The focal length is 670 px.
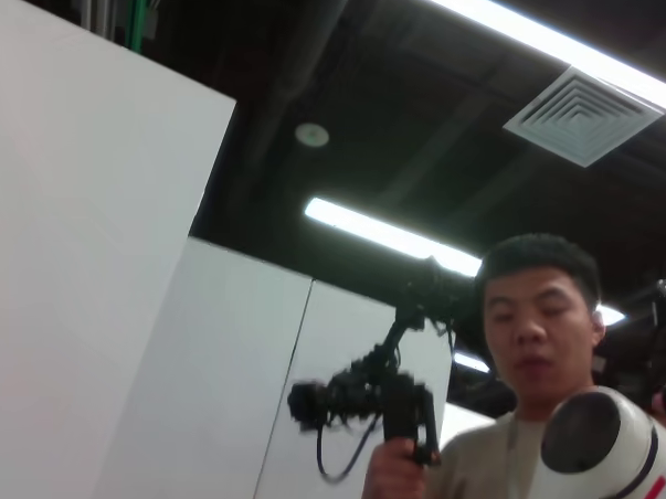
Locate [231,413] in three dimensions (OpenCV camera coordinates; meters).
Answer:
(-0.214, 0.347, 1.423)

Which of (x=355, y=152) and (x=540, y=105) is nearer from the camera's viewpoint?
(x=540, y=105)

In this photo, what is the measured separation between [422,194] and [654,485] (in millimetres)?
3673

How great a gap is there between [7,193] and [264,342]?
787mm

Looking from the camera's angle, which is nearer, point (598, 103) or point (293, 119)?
point (598, 103)

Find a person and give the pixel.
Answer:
(532, 343)

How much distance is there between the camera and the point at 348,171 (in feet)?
13.30

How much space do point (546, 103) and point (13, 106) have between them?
2.59m

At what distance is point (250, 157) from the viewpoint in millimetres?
3808

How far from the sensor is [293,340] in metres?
1.54

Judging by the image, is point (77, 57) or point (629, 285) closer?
point (77, 57)

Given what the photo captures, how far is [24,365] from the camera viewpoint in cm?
76.4

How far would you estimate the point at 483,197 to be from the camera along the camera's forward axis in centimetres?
392.9

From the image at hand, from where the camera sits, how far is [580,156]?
10.723 ft

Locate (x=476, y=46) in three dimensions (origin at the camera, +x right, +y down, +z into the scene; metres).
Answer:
(0.613, -0.868, 2.899)

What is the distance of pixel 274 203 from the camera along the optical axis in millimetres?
4311

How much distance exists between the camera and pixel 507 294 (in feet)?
3.08

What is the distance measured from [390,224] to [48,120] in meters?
3.20
